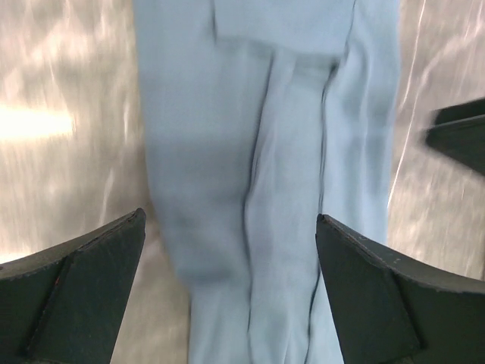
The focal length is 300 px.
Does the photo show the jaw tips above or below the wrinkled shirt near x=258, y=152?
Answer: below
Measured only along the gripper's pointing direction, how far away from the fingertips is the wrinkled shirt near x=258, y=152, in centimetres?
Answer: 10.1 centimeters
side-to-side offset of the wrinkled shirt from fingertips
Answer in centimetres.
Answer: 1.9 centimeters to the right
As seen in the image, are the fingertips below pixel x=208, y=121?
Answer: yes
